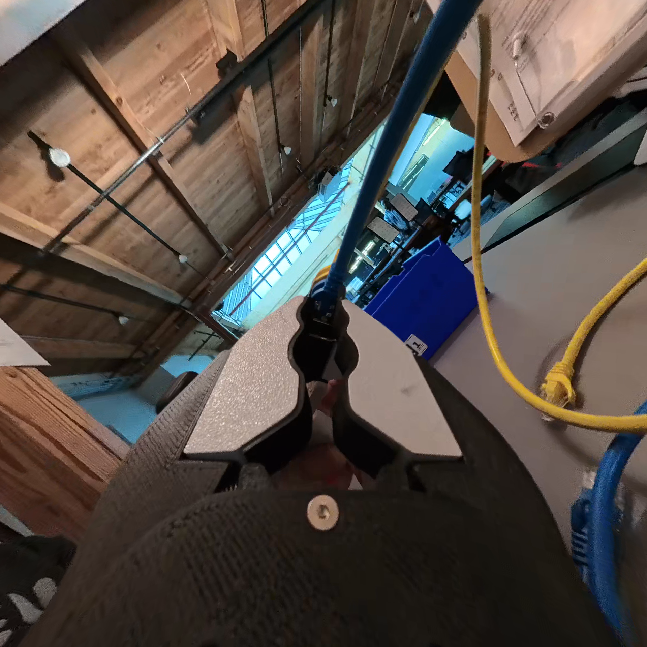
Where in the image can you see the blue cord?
(385, 147)

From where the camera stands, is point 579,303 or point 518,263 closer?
point 579,303

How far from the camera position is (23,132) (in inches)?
77.54

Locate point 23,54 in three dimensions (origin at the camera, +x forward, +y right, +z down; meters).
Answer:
(1.725, -1.909, -1.708)

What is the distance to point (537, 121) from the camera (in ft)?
0.883

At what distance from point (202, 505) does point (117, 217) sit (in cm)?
399.7

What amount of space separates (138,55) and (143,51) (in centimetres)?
5.0

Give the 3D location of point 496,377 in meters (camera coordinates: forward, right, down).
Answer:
(0.235, 0.150, 0.047)

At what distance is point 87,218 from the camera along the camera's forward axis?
2.799 metres

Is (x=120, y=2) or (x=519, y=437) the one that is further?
(x=120, y=2)

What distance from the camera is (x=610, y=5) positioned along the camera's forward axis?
0.207 m

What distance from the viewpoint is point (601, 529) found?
0.330 ft

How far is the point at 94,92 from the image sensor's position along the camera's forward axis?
7.004 ft

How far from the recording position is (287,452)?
0.072 metres

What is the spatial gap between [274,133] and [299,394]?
5.243 metres

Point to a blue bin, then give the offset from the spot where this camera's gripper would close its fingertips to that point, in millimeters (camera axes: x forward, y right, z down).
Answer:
(425, 301), offset (228, 139, -23)

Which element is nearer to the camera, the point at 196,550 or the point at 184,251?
the point at 196,550

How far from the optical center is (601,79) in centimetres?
22.0

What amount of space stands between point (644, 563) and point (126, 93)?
11.559 ft
